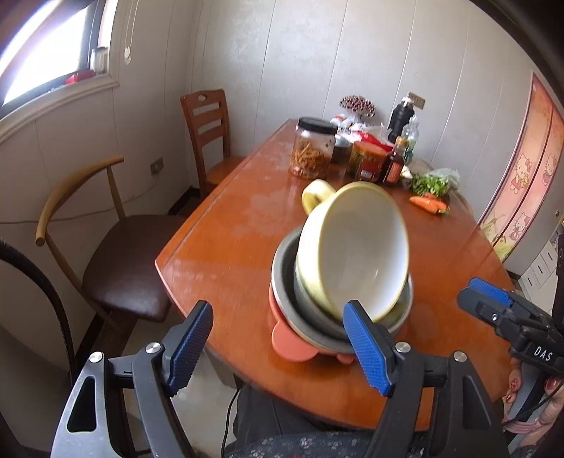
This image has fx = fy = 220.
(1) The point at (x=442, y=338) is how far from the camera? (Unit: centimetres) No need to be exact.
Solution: 22 cm
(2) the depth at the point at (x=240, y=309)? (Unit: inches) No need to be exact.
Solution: 9 in
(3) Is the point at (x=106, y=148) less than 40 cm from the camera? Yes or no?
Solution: No
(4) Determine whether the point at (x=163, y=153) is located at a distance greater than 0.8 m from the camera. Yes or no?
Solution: Yes
